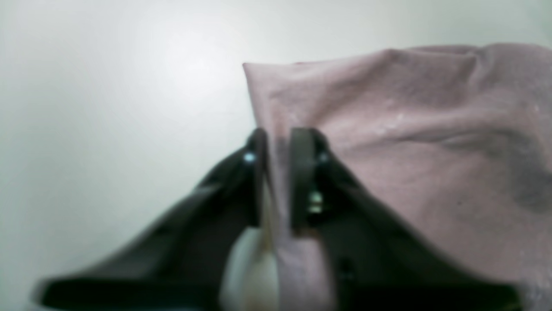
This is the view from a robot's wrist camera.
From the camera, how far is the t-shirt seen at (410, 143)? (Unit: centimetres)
12.4 centimetres
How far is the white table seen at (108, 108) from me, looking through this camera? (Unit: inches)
5.3 inches
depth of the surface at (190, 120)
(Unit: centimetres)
13.7 centimetres
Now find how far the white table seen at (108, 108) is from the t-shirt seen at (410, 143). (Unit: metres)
0.170 metres
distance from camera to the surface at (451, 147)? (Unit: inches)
4.9 inches
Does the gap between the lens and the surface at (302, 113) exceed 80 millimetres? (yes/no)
yes
